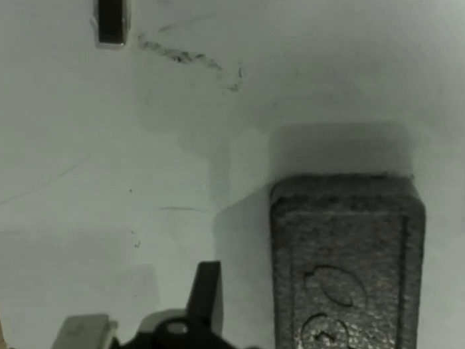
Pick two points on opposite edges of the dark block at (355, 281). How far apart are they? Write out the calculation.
Physical size ≈ 5.1 cm
Edges: (272, 281), (420, 281)
Size in pixels = 420 - 272 = 148 px
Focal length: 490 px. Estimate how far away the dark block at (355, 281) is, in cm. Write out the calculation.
Distance from the camera = focal length · physical size / size in pixels = 490 · 5.1 / 148 = 16.9 cm
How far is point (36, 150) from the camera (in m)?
0.20
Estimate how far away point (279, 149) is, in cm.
18.2
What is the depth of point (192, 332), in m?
0.11
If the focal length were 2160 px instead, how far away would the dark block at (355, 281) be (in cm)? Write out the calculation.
Distance from the camera = focal length · physical size / size in pixels = 2160 · 5.1 / 148 = 74.4 cm
